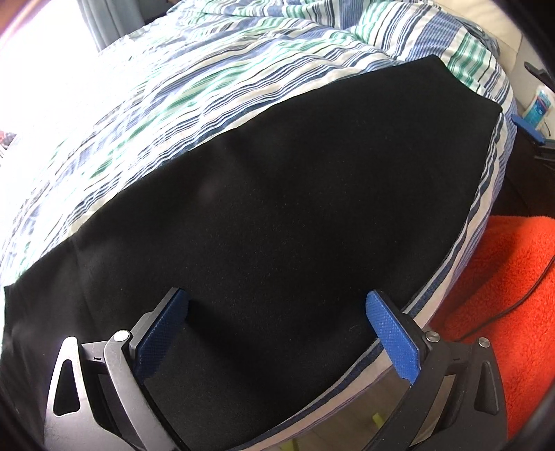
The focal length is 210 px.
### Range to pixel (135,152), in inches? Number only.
7.1

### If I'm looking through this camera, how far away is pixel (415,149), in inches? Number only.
5.3

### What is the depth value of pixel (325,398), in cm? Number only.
9.3

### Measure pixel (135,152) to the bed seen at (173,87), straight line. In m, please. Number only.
0.138

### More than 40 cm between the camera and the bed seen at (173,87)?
No

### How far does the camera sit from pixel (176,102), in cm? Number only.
20.9

